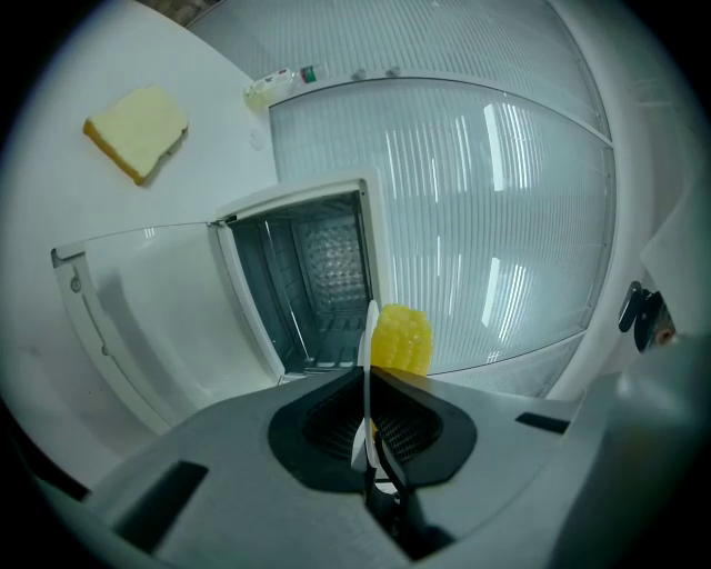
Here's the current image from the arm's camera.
(1) Estimate how far point column 294, row 330 lies from the cover @ column 478, row 223 in the physical scene. No need to be exact.
Solution: 23 inches.
(2) Estimate how far point column 296, row 395 lies from point column 250, row 229 in the physical scene. No need to be exact.
Solution: 12 inches.
(3) Estimate how far point column 317, row 152 lies from point column 336, row 326 in the physical scene. No need to be exact.
Solution: 19 inches.
(4) Estimate how far point column 422, row 288 lies from point column 419, row 275 in the physical scene. No need to be exact.
Solution: 2 inches.
(5) From where the camera is, is point column 250, row 229 the more distant one compared to point column 294, row 330? True or false?
Solution: False.
(6) Which of point column 296, row 395 and the cover @ column 478, row 223 is at the greater distance from the camera?
Solution: The cover @ column 478, row 223.
(7) Can you tell me which is farther away, point column 317, row 152 or point column 422, row 288?
Solution: Point column 422, row 288.
(8) camera to point column 419, row 275 distance pls
No need to be exact.
Solution: 20 inches.
